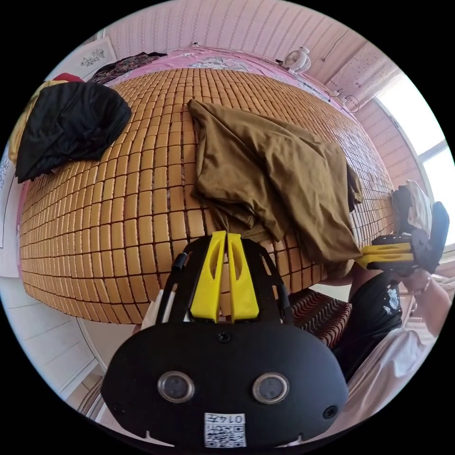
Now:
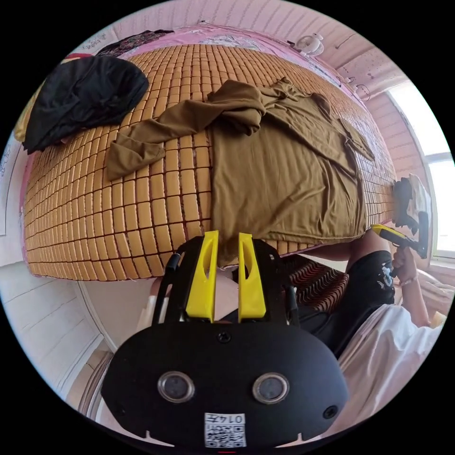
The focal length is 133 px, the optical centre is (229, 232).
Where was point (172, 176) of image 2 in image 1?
[145, 220]
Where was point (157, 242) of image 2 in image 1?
[132, 289]
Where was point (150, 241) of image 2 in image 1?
[126, 288]
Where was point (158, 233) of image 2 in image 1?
[132, 280]
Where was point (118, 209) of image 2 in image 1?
[96, 251]
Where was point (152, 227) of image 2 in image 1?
[127, 273]
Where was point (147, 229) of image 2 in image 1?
[122, 275]
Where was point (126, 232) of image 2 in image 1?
[104, 275]
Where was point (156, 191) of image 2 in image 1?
[129, 235]
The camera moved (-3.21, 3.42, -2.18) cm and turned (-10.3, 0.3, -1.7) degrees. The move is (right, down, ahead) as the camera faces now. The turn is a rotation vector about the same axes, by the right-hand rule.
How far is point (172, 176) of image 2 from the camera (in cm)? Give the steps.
Match in image 1: (145, 220)
Lens distortion: too large to triangulate
Depth by eye ≈ 18.3 cm
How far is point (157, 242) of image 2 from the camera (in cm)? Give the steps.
Match in image 1: (132, 289)
Lens distortion: too large to triangulate
Depth by eye ≈ 18.4 cm
